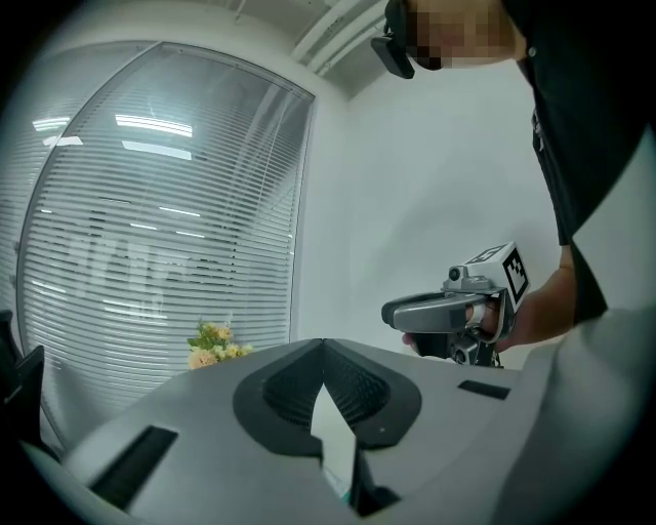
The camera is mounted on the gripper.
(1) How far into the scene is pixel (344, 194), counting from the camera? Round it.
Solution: 82 cm.
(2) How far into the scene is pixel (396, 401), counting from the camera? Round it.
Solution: 4 cm.
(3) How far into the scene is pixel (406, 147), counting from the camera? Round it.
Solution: 60 cm.
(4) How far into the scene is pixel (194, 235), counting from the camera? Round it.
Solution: 40 cm.
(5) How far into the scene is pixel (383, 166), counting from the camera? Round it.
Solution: 69 cm.
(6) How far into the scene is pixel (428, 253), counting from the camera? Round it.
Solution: 51 cm.
